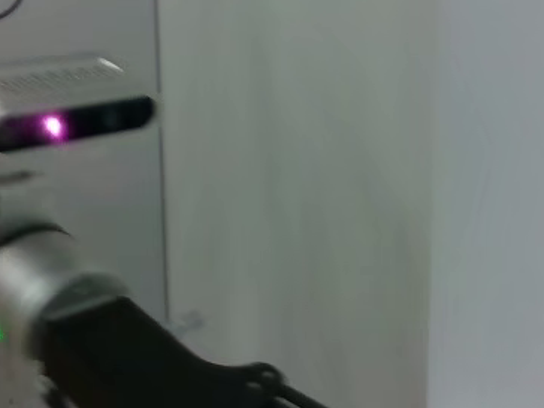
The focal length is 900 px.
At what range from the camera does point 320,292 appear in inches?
52.19

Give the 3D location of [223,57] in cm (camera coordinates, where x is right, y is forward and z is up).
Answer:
(-8.4, 157.8, 25.4)

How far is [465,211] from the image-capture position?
2.518 feet

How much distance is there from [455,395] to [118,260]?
121.0 cm

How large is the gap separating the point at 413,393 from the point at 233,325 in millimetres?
547

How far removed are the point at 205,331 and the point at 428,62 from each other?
861 millimetres

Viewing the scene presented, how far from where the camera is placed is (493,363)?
29.13 inches

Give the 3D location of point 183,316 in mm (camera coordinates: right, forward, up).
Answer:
(-184, 1861, -232)

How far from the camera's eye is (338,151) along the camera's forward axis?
4.122 feet

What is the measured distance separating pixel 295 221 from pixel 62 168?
0.650 metres

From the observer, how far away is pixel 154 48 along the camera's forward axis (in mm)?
1817

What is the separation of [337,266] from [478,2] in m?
0.592

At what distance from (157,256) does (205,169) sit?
1.035ft

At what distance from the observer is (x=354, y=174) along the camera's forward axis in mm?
1220

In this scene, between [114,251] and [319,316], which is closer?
[319,316]

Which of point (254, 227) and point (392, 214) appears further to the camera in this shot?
point (254, 227)

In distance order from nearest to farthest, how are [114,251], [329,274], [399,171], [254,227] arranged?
[399,171], [329,274], [254,227], [114,251]

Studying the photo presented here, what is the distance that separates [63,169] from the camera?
1.834 metres

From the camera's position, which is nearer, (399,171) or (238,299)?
(399,171)

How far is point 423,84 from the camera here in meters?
1.071

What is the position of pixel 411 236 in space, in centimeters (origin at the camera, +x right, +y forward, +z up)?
(17.2, 111.2, -4.1)

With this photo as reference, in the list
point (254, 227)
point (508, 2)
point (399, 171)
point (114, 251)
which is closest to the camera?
point (508, 2)

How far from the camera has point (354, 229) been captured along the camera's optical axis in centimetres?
122.9
